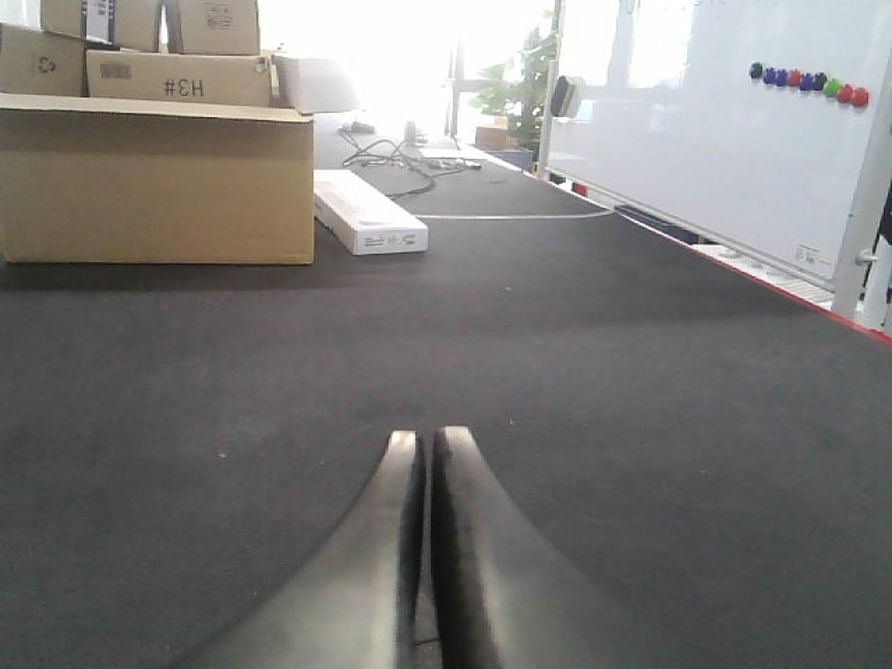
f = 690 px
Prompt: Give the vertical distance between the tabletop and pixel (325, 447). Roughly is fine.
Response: ~0 inches

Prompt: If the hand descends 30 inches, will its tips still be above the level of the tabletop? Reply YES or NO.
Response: NO

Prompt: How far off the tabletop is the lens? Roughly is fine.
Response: ~14 inches

